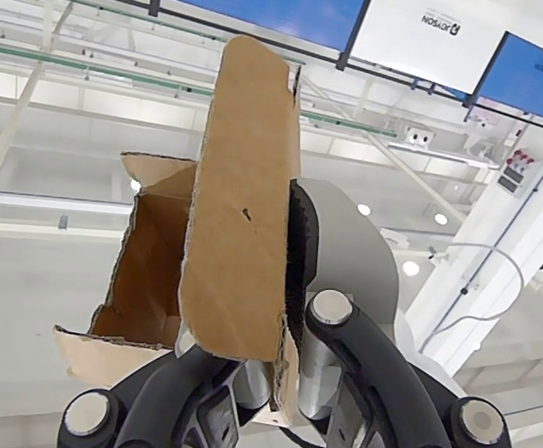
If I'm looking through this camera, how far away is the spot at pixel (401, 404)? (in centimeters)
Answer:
Estimated at 7.1 centimeters.
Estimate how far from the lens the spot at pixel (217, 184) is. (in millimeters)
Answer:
It's 92 millimeters away.
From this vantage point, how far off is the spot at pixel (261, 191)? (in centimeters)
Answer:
About 9.1 centimeters.
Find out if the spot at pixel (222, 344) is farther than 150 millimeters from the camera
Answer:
No
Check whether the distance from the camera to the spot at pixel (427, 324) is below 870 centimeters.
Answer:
Yes
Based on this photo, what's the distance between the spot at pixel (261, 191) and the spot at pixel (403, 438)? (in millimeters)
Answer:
roughly 54 millimeters
